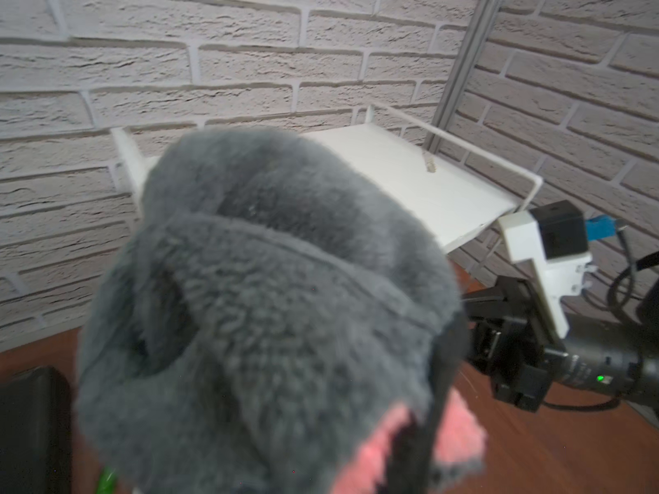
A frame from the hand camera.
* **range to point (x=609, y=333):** 228 mm
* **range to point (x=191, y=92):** 392 mm
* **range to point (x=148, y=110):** 372 mm
